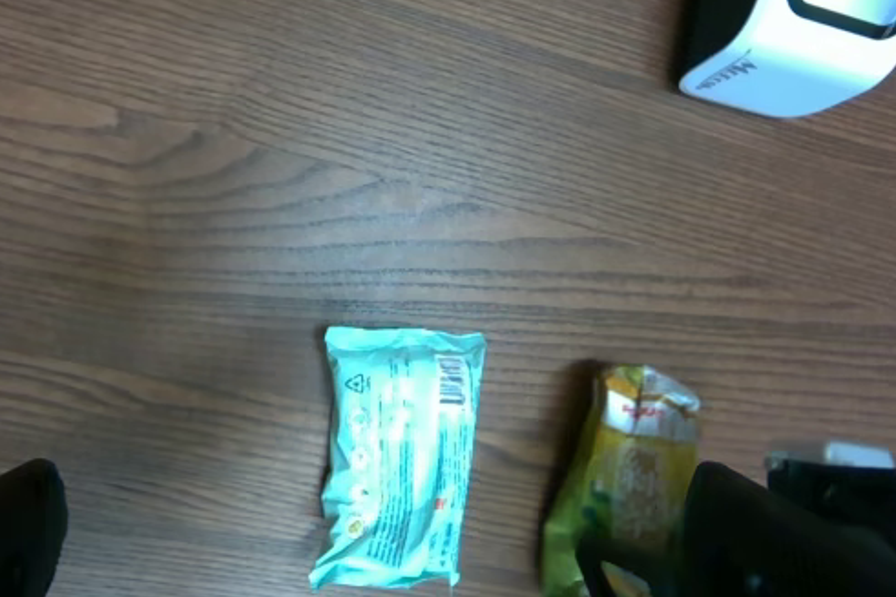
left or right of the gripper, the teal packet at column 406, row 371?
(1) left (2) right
2
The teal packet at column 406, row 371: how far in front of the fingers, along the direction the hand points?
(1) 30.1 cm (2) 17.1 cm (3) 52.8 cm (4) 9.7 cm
2
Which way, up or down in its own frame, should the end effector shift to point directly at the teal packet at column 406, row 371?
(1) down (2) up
1
